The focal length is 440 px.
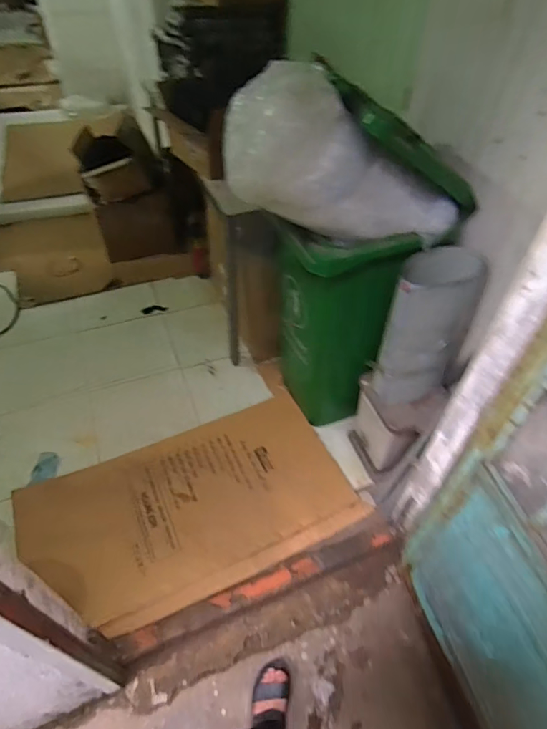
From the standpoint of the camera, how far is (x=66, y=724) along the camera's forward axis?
1.118 metres

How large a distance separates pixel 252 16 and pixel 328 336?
1337mm

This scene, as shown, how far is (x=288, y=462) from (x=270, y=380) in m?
0.392

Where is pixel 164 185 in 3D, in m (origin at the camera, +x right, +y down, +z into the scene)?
(-0.587, -0.960, 2.381)

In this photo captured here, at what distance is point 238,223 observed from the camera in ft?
5.036

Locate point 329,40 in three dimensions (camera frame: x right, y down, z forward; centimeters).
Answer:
(19.4, -111.8, 153.0)

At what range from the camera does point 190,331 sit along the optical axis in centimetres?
201.4

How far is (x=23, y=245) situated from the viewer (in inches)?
92.18

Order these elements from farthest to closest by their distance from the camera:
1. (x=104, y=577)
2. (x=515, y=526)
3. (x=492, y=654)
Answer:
(x=104, y=577)
(x=492, y=654)
(x=515, y=526)

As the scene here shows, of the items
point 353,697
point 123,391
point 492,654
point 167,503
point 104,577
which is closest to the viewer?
point 492,654

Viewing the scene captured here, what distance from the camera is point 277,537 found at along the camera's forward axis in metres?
1.441

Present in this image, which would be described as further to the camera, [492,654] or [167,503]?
[167,503]

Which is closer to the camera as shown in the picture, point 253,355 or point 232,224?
point 232,224

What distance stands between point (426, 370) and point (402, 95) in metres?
0.861

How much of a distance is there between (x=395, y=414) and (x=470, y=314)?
37.1cm

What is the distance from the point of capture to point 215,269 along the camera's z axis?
226.5 centimetres

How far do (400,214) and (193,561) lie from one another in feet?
3.835

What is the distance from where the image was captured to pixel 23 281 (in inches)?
88.31

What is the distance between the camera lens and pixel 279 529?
1458 mm

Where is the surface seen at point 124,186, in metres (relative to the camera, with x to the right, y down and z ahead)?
(-0.736, -0.878, 2.186)

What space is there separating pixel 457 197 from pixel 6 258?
222.4 centimetres

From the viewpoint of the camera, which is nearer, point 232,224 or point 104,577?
point 104,577

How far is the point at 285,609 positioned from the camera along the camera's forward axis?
131.3 cm
